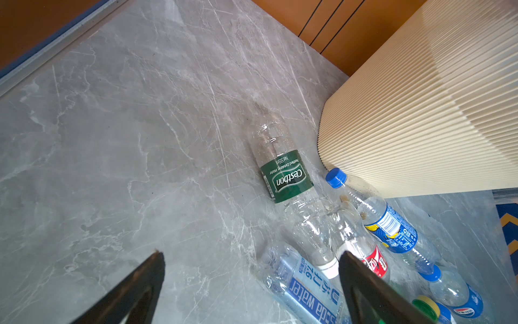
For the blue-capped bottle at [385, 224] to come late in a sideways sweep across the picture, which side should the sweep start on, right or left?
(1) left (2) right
1
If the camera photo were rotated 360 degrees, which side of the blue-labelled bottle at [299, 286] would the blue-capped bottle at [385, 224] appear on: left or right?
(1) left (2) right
2
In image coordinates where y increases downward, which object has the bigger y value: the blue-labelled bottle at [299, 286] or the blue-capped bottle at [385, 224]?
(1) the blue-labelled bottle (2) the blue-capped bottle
1
